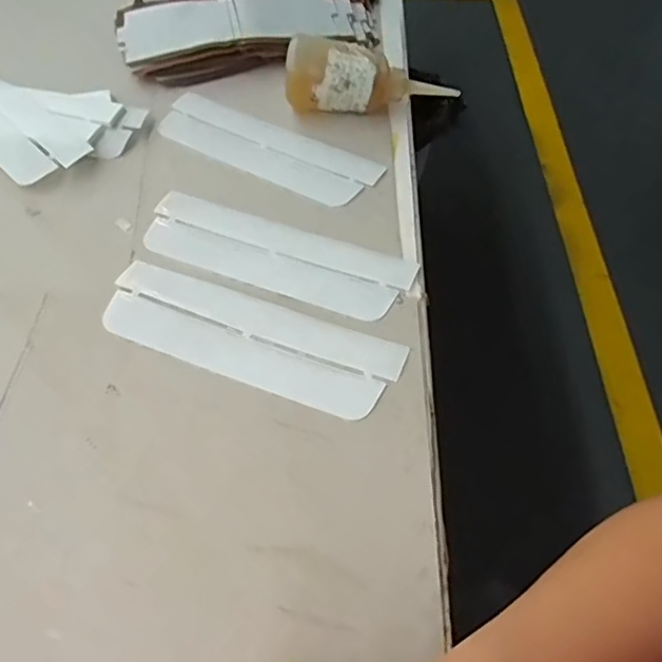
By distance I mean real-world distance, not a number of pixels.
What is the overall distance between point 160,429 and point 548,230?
4.968ft

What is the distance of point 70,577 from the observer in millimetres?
348

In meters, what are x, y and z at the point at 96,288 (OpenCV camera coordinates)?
(-0.184, -0.033, 0.466)

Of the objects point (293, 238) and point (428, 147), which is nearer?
point (293, 238)

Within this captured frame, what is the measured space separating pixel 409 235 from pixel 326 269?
0.258 ft

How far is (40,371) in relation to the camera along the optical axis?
0.422 metres

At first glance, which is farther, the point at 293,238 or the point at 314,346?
the point at 293,238

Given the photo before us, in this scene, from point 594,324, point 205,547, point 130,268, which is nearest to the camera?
point 205,547

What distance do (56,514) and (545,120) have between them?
208.9 cm

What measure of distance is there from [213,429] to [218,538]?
71 mm

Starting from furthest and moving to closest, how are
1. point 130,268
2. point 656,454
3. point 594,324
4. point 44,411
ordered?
point 594,324 → point 656,454 → point 130,268 → point 44,411

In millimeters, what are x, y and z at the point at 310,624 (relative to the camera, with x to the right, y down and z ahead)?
(-11, 164, 332)

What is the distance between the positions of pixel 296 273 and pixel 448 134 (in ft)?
4.089

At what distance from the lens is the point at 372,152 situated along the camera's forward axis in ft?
1.874

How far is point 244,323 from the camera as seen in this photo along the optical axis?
448 millimetres

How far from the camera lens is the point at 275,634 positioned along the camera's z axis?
329mm

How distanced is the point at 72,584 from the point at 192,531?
7.3 centimetres

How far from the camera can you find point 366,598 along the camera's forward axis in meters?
0.338

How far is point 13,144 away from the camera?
0.543 metres

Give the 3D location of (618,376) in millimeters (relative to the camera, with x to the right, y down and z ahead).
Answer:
(643, 103, 1331)

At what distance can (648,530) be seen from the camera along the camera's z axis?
314 millimetres

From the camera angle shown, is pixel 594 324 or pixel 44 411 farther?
pixel 594 324

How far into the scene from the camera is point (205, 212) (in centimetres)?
52.3
